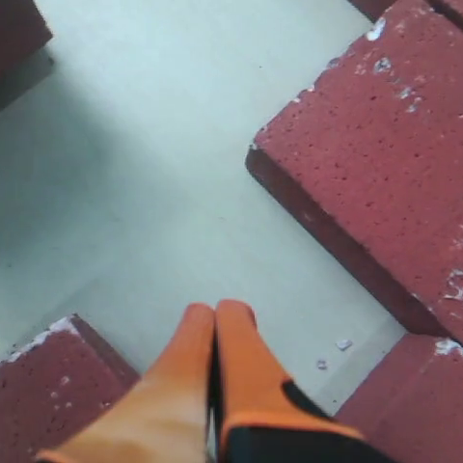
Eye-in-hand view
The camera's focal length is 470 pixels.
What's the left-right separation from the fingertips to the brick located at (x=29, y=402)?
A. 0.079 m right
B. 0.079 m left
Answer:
B
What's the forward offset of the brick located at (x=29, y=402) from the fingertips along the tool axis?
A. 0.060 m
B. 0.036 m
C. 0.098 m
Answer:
A
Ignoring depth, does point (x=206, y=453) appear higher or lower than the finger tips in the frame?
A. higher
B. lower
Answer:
B
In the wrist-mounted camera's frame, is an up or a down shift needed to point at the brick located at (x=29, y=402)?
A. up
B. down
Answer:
B
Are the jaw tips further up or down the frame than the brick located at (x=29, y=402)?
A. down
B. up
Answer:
B
